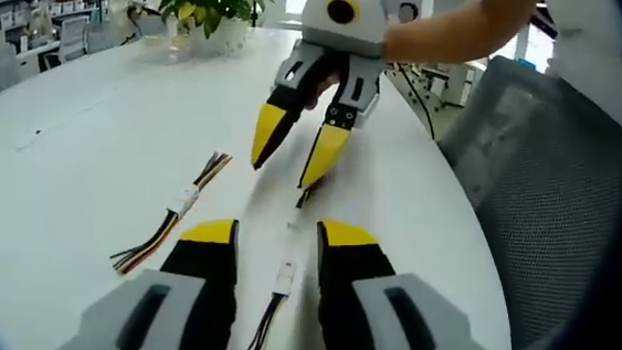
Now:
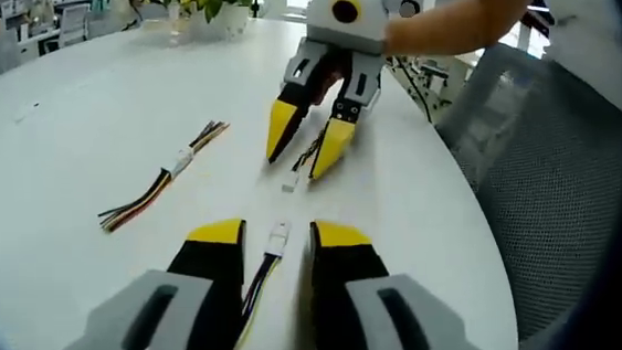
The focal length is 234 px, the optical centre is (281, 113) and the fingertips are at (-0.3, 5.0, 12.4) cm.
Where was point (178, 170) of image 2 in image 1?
[185, 210]
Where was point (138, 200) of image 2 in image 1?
[148, 241]
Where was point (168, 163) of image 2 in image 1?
[175, 205]
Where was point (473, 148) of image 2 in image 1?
[474, 167]
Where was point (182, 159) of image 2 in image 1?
[188, 199]
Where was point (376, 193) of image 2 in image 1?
[374, 208]
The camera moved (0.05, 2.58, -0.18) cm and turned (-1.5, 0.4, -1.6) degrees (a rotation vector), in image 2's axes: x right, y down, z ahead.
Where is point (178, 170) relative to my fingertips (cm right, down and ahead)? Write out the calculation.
Match in image 1: (185, 210)
Lens distortion: too large to triangulate
Estimated depth ≈ 16.8 cm
Right of the camera ≈ -8.1 cm
Down from the camera ≈ 4.5 cm
From the fingertips = (right, down, depth) − fingertips = (-8.1, 4.5, 16.8) − (-0.3, 5.0, 12.4) = (-7.8, -0.5, 4.4) cm
Between the fingers? no
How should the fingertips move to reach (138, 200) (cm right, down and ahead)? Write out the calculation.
Match in image 1: (148, 241)
Lens distortion: too large to triangulate
Estimated depth ≈ 13.1 cm
Right of the camera ≈ -9.8 cm
Down from the camera ≈ 6.0 cm
From the fingertips = (right, down, depth) − fingertips = (-9.8, 6.0, 13.1) − (-0.3, 5.0, 12.4) = (-9.5, 1.0, 0.7) cm
Between the fingers? no
